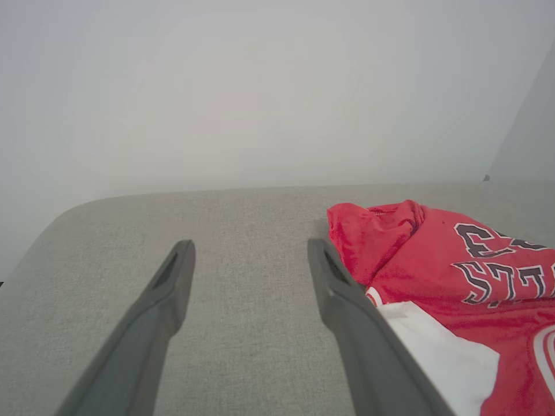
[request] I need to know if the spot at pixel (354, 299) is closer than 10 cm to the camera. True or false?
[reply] true
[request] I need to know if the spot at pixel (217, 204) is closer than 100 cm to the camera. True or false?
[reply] true
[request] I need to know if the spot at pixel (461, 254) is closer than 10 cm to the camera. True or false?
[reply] false
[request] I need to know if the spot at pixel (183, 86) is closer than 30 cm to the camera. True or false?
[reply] false
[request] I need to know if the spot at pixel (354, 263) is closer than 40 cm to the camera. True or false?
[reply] true
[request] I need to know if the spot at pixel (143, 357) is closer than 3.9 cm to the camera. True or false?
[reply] false
